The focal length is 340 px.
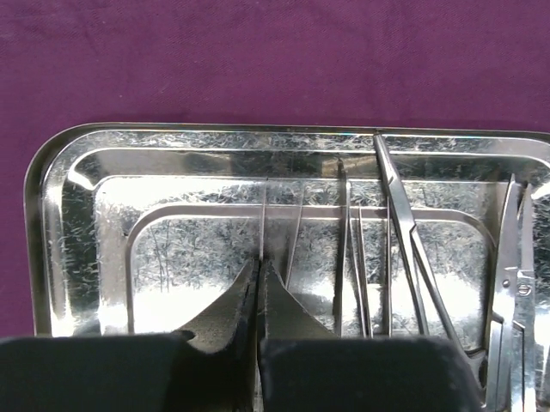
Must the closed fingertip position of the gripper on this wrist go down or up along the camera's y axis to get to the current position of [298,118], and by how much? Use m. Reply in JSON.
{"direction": "up", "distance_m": 0.063}

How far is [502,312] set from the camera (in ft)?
0.494

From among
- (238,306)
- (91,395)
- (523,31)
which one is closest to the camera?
(91,395)

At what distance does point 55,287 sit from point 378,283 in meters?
0.152

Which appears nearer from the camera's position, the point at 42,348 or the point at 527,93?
the point at 42,348

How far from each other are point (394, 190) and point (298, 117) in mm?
52

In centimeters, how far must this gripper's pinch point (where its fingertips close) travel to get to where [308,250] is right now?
2.2

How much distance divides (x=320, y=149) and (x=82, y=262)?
12.3 cm

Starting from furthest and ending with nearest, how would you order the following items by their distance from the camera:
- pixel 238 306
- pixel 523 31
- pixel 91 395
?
pixel 523 31 > pixel 238 306 > pixel 91 395

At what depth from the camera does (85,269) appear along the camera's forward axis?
15.8 cm

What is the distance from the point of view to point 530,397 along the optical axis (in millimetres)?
155

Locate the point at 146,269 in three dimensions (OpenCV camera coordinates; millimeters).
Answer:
(-63, 28, 156)

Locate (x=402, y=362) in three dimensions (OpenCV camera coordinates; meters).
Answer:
(0.012, 0.015, 0.032)

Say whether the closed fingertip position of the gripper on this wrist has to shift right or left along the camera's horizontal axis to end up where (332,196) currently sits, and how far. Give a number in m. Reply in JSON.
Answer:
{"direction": "right", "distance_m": 0.031}

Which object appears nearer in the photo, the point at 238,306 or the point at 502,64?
the point at 238,306

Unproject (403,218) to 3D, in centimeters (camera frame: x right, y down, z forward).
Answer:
(5.4, 0.4, 14.6)

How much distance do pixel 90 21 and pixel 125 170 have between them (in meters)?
0.064

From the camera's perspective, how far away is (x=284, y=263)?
154mm

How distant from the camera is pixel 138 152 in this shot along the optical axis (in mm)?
147

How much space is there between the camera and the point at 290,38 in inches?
5.46

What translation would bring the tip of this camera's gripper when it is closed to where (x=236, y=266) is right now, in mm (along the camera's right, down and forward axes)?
(-12, 2, 7)

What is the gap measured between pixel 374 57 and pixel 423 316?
11.7cm

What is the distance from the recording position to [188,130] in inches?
5.66

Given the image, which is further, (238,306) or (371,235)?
(371,235)

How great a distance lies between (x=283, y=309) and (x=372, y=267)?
0.075 metres

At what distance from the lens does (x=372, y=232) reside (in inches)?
5.92

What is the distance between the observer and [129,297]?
6.26 inches
